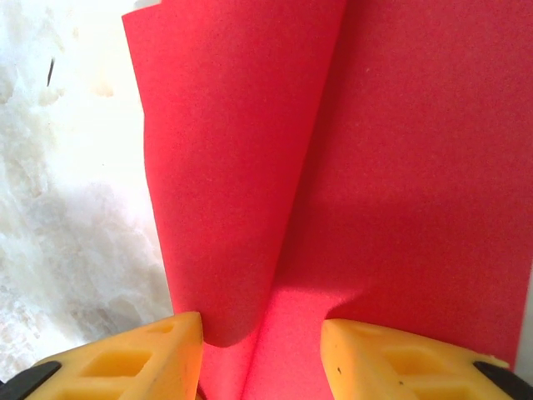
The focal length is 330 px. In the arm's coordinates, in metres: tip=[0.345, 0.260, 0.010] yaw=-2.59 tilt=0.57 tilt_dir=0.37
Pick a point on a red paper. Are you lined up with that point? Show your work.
Red paper: at (408, 237)
Going straight down, the gripper lands at: (276, 318)
Gap right in the picture ≈ 0.032 m
Gap up in the picture ≈ 0.034 m
Picture right, in the arm's axes = (cos(yaw), sin(yaw)) = (cos(-2.59), sin(-2.59)) = (-0.852, -0.524)
Picture up, in the arm's axes = (-sin(yaw), cos(yaw)) = (0.524, -0.852)
Move = gap right × picture right + gap up × picture up = 0.032 × (-0.852, -0.524) + 0.034 × (0.524, -0.852) = (-0.009, -0.046) m
Goal = tip + move = (0.345, 0.260) + (-0.009, -0.046) = (0.336, 0.214) m
Distance to move = √((-0.009)² + (-0.046)²) = 0.047 m
Lined up (within 0.02 m)? 0.047 ≥ 0.02, so no
